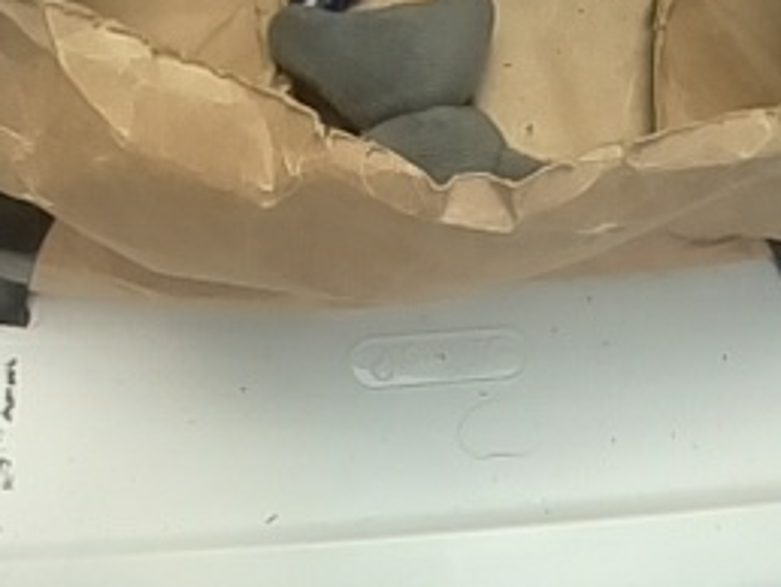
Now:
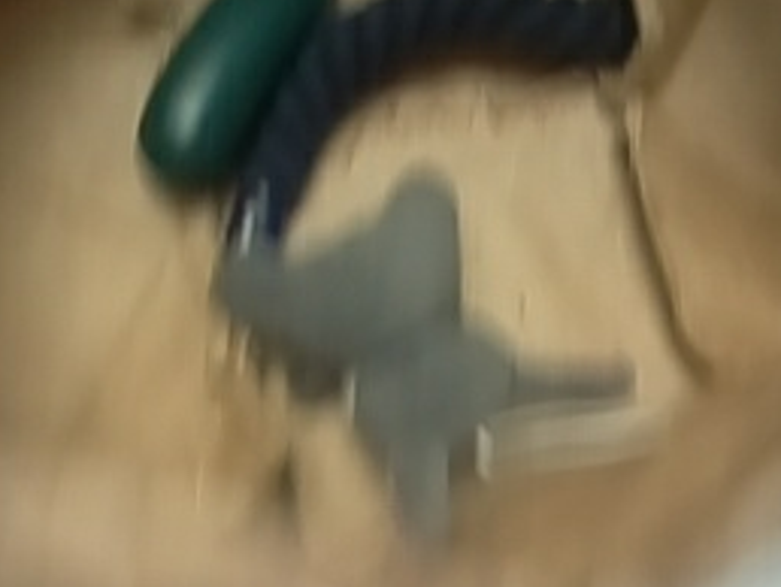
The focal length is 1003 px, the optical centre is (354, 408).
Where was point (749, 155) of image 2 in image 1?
[762, 50]
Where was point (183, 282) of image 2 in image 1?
[246, 28]
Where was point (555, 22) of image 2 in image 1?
out of view
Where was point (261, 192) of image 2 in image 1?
out of view
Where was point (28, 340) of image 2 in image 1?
hidden
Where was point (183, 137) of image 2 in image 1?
out of view
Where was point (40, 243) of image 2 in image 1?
out of view
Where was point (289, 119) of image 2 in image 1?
out of view
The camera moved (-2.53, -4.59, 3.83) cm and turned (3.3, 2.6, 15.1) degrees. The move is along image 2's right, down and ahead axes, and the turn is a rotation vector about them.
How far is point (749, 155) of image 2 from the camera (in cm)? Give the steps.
Same point in image 1: (762, 50)
Lens distortion: too large to triangulate
Estimated depth ≈ 24.9 cm
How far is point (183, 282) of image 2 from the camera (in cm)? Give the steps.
Same point in image 1: (246, 28)
Lens distortion: small
Without the rotation = (246, 28) rotated by (-3.3, -2.6, -15.1) degrees = (116, 136)
Disparity in y = 136 - 282 = -146 px
Pixels from centre = 136 - 408 = -272 px
Depth = (focal length · move down - pixels from centre · move ahead) / disparity = (1003 · (-4.59) - (-272) · 3.83) / (-146) = (-4603.77 - (-1041.76)) / (-146) = -3562.01 / (-146) = 24.4 cm
